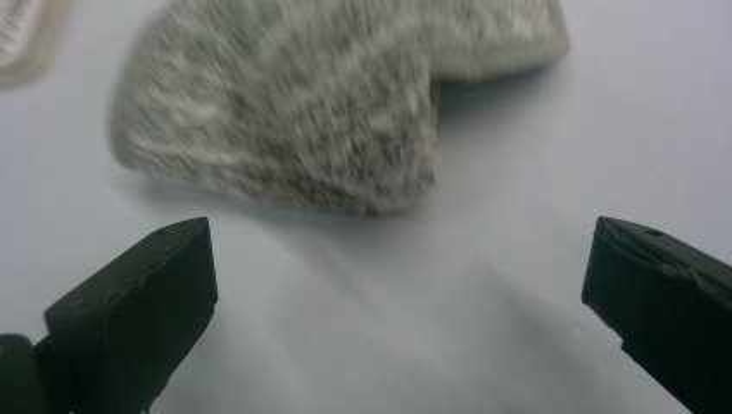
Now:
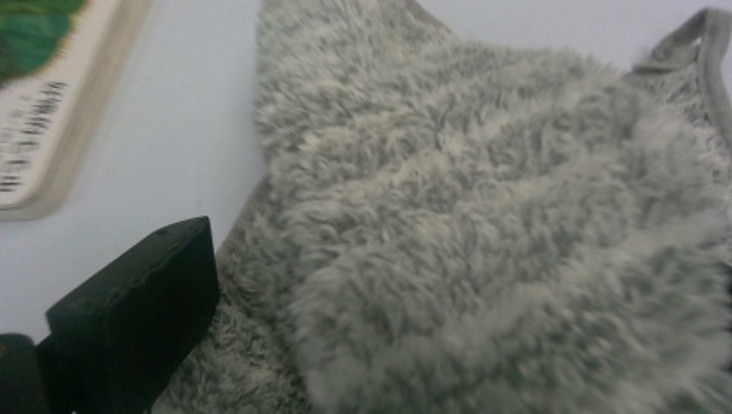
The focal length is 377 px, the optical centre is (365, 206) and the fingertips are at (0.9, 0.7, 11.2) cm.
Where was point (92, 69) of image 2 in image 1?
out of view
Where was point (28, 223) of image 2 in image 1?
[18, 90]
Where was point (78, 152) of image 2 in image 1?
[54, 34]
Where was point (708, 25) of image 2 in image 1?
out of view
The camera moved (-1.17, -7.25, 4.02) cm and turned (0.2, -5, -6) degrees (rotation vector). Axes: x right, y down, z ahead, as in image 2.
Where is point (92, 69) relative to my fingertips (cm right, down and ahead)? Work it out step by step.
In image 1: out of view, so can't triangulate
Depth by eye ≈ 16.2 cm
Right of the camera ≈ -11.9 cm
Down from the camera ≈ -6.0 cm
Offset = (right, down, depth) - fingertips = (-11.9, -6.0, 16.2) - (0.9, 0.7, 11.2) = (-12.8, -6.7, 5.0) cm
Is that point where the fingertips would close? no
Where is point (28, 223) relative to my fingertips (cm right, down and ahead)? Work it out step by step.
In image 1: (18, 90)
Lens distortion: small
Corrected for the turn = (18, 90) rotated by (-0.2, 5, 6) degrees = (87, 68)
Parallax in y = 68 - 223 = -155 px
Pixels from centre = 68 - 206 = -138 px
Depth = (focal length * move down - pixels from centre * move ahead) / parallax = (377 * (-7.25) - (-138) * 4.02) / (-155) = (-2733.25 - (-554.76)) / (-155) = -2178.49 / (-155) = 14.1 cm
Right of the camera = (x - centre x) * depth / focal length = (28 - 365) * 14.1 / 377 = -12.6 cm
Down from the camera = (y - centre y) * depth / focal length = (223 - 206) * 14.1 / 377 = 0.6 cm
Offset = (right, down, depth) - fingertips = (-12.6, 0.6, 14.1) - (0.9, 0.7, 11.2) = (-13.5, -0.1, 2.9) cm
Is that point where the fingertips would close? no
